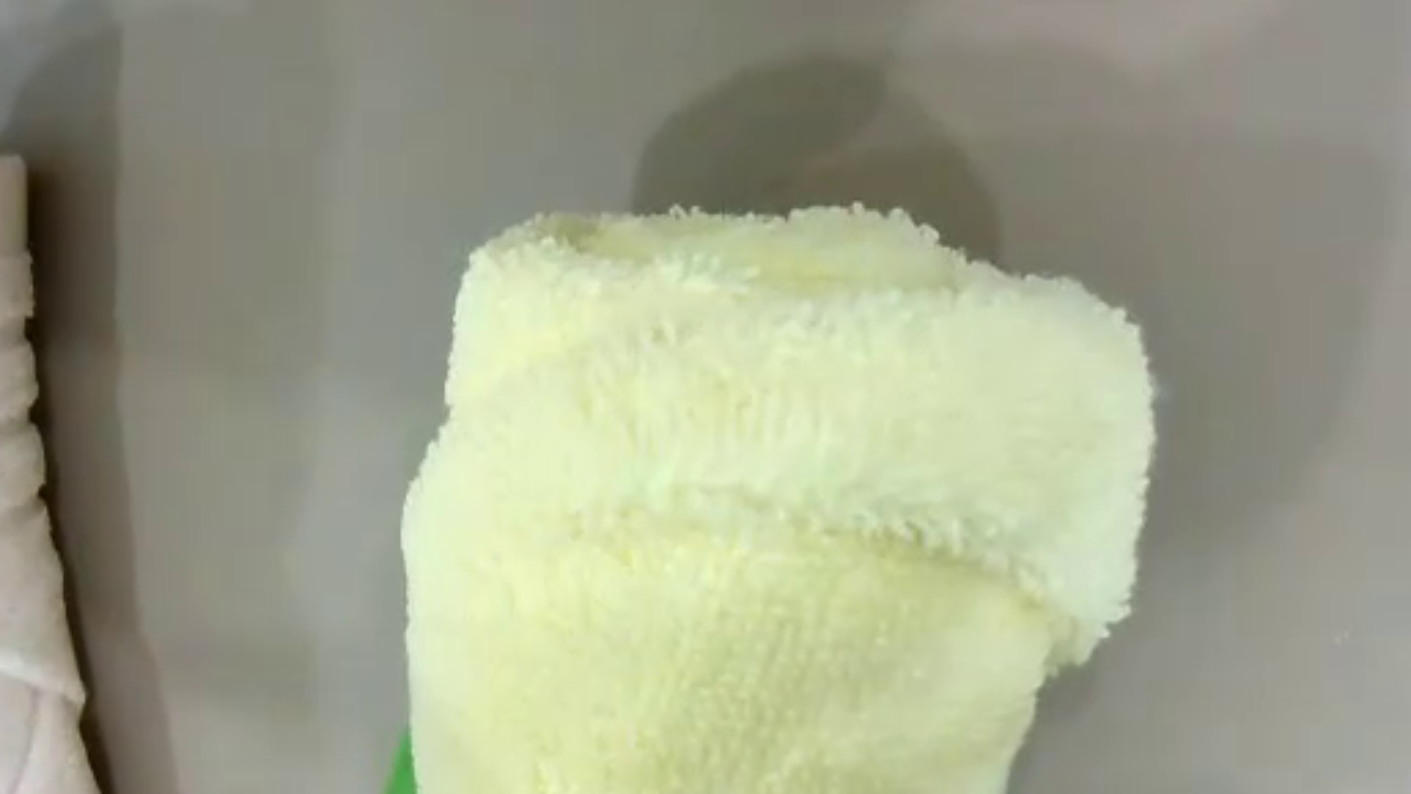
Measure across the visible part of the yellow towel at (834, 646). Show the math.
True span ~ 6.9 cm
Edges: (409, 663), (1103, 636)
Span in pixels = sqrt((1103 - 409)**2 + (663 - 636)**2) = 695 px
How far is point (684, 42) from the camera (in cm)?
13.3
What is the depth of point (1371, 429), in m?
0.124
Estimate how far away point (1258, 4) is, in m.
0.109
